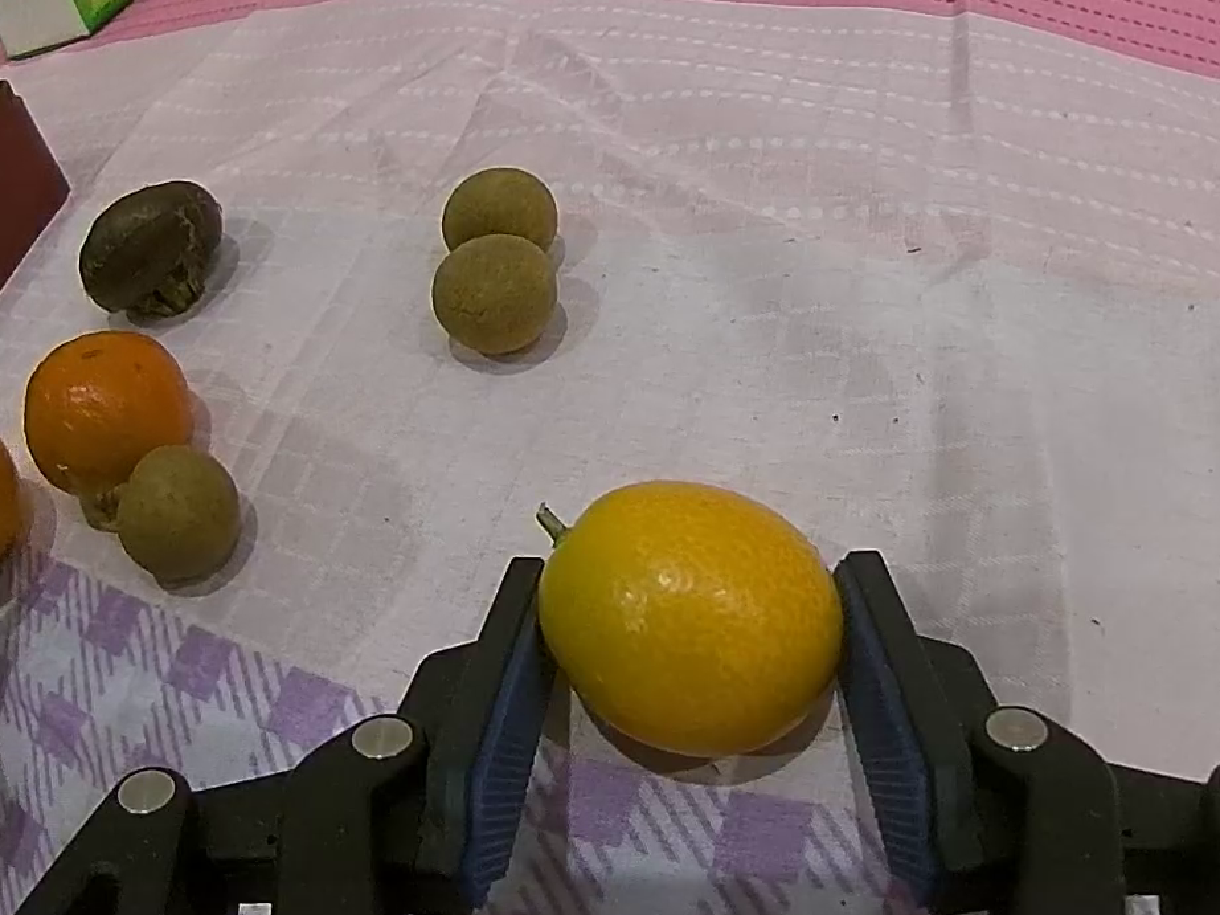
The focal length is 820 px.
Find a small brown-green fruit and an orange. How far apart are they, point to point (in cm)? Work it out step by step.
Small brown-green fruit: at (498, 199), depth ≈ 16.8 cm
Orange: at (109, 396), depth ≈ 12.9 cm
Offset in the image plane ≈ 8.3 cm
Depth offset = 16.8 - 12.9 = 3.9 cm
Distance = √(offset in the image plane² + depth offset²) = √(8.3² + 3.9²) = 9.2 cm
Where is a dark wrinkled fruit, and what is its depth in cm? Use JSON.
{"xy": [152, 246], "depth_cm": 16.6}
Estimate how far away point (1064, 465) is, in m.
0.14
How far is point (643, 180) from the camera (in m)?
0.20
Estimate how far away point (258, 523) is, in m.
0.14
